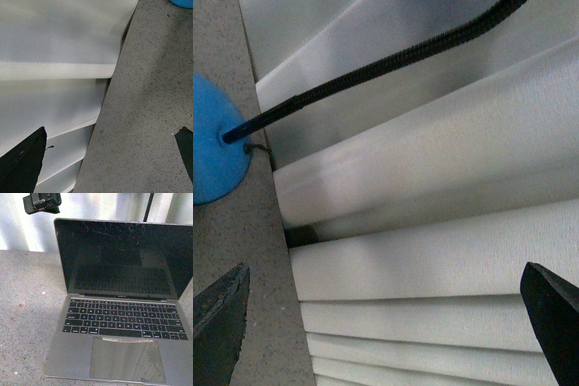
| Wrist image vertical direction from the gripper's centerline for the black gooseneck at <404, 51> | up |
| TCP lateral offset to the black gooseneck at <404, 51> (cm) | 2.1 right |
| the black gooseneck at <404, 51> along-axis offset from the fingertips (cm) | 14.0 |
